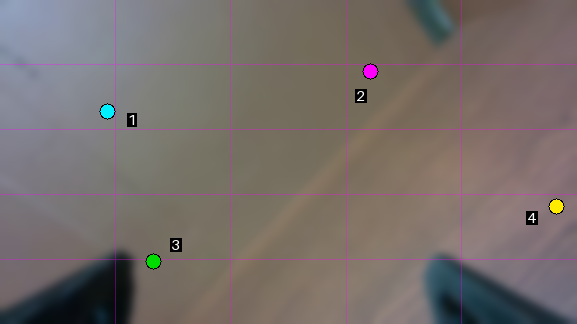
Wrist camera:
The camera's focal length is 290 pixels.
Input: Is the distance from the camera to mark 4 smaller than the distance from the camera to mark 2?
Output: Yes
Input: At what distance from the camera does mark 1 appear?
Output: Approximately 547mm
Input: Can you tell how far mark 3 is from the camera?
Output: Approximately 625mm
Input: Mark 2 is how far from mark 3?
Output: Approximately 617mm
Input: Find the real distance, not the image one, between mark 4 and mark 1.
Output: Approximately 650mm
